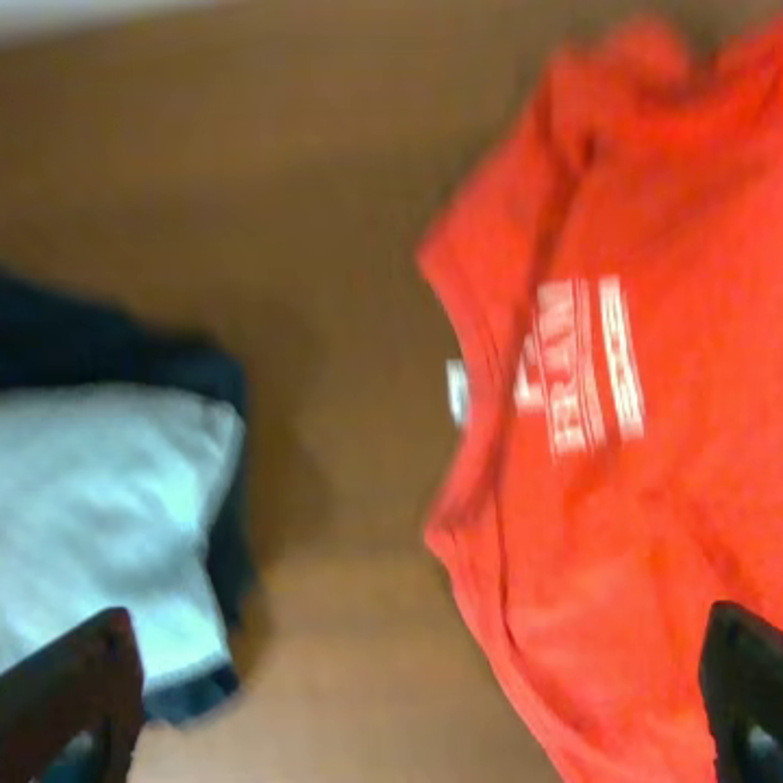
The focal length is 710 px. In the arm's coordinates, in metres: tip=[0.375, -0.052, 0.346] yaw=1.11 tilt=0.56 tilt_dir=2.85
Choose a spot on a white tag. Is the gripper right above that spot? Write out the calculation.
White tag: pixel (455, 368)
Going straight down, the gripper lands at: (484, 500)
Error right in the image ≈ -0.019 m
Error up in the image ≈ 0.085 m
Image right, in the arm's axes = (cos(yaw), sin(yaw)) = (cos(1.11), sin(1.11)) = (0.445, 0.896)
Image up, in the arm's axes = (-sin(yaw), cos(yaw)) = (-0.896, 0.445)
Move = error right * image right + error up * image up = -0.019 * (0.445, 0.896) + 0.085 * (-0.896, 0.445) = (-0.085, 0.021) m
New position = tip + move = (0.375, -0.052) + (-0.085, 0.021) = (0.290, -0.031) m
Distance to move = sqrt((-0.085)^2 + 0.021^2) = 0.088 m
Lined up (within 0.02 m)? 0.088 >= 0.02, so no
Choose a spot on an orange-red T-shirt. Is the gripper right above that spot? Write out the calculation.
Orange-red T-shirt: pixel (775, 249)
Going straight down, the gripper lands at: (484, 500)
Error right in the image ≈ 0.186 m
Error up in the image ≈ 0.161 m
Image right, in the arm's axes = (cos(yaw), sin(yaw)) = (cos(1.11), sin(1.11)) = (0.445, 0.896)
Image up, in the arm's axes = (-sin(yaw), cos(yaw)) = (-0.896, 0.445)
Move = error right * image right + error up * image up = 0.186 * (0.445, 0.896) + 0.161 * (-0.896, 0.445) = (-0.061, 0.238) m
New position = tip + move = (0.375, -0.052) + (-0.061, 0.238) = (0.314, 0.186) m
Distance to move = sqrt((-0.061)^2 + 0.238^2) = 0.246 m
Lined up (within 0.02 m)? 0.246 >= 0.02, so no
